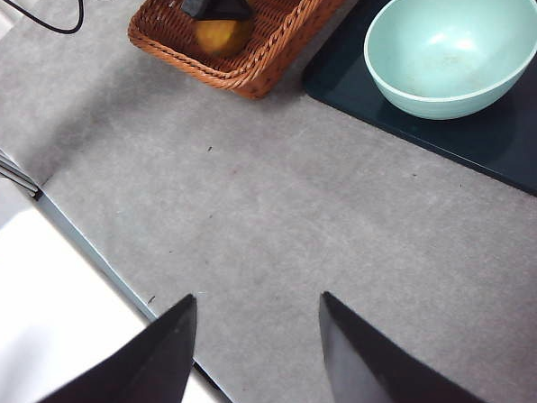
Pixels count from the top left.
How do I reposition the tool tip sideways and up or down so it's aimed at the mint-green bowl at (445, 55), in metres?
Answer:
Right 0.164 metres, then up 0.069 metres.
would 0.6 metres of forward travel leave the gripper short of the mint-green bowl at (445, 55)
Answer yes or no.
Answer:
No.
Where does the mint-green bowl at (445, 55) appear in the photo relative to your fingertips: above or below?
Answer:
Above.
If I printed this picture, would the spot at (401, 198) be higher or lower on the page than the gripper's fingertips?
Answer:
Higher.
